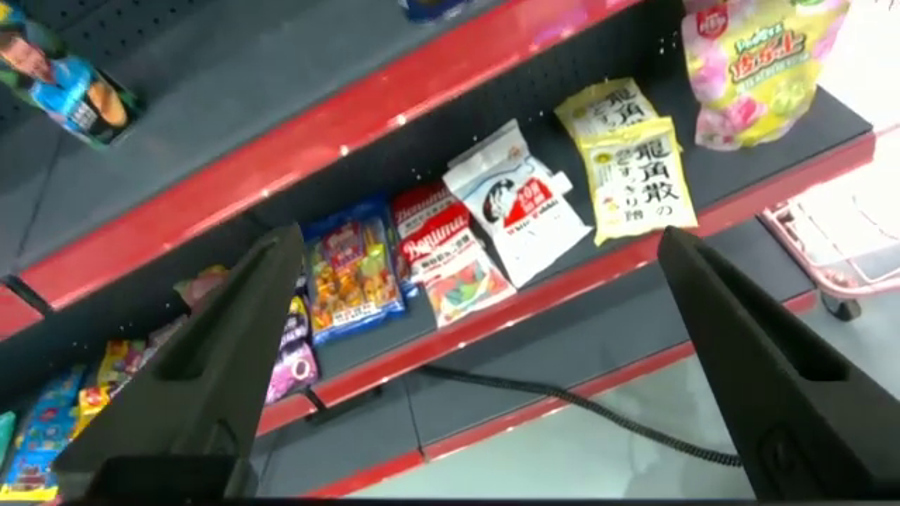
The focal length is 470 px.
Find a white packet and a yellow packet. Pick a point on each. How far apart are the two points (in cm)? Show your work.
White packet: at (501, 182), depth ≈ 70.5 cm
Yellow packet: at (633, 159), depth ≈ 67.4 cm
Offset in the image plane ≈ 19.1 cm
Depth offset = 70.5 − 67.4 = 3.1 cm
Distance = √(offset in the image plane² + depth offset²) = √(19.1² + 3.1²) = 19.3 cm
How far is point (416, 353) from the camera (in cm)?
70.2
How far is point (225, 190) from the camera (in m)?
0.36
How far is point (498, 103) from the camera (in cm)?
75.8
